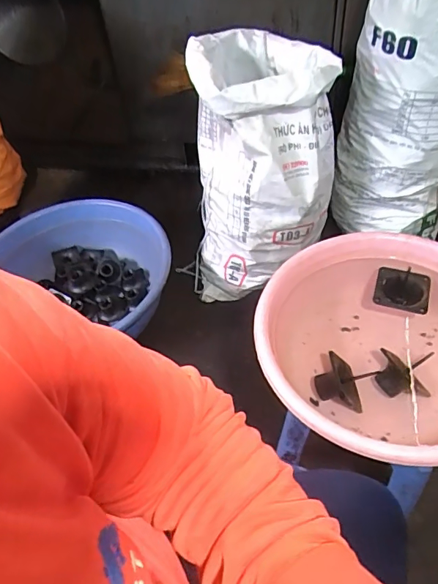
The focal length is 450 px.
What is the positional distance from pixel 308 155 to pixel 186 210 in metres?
0.864

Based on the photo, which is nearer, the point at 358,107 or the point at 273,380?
the point at 273,380

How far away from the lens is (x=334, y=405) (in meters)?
0.749

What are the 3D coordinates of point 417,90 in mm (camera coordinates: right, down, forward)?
(503, -513, 1151)

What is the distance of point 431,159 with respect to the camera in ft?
4.222

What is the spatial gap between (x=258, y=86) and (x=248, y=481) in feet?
3.285

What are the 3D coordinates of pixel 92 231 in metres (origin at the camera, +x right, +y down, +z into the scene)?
(-0.455, -0.218, 1.632)

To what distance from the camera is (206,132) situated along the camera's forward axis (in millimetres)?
1240

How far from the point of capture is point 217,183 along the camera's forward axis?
4.342 ft

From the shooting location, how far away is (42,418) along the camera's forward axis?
0.613 ft

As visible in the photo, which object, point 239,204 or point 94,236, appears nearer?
point 239,204

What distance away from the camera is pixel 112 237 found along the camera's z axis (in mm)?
1631

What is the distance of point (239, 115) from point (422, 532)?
111.4 cm

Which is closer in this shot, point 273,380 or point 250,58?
point 273,380

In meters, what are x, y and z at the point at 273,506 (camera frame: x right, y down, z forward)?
(0.032, 0.125, 0.264)

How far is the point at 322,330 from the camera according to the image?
33.67 inches

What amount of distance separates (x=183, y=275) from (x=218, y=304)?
16.2 centimetres

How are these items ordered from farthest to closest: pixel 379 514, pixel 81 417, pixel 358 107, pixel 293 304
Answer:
pixel 358 107 → pixel 293 304 → pixel 379 514 → pixel 81 417

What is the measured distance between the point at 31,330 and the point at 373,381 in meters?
0.658

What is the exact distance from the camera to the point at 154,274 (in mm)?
1586

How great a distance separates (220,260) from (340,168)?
0.500 metres

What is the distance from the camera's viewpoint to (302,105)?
1088 mm

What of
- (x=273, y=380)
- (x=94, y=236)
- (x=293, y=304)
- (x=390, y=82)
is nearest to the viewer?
(x=273, y=380)
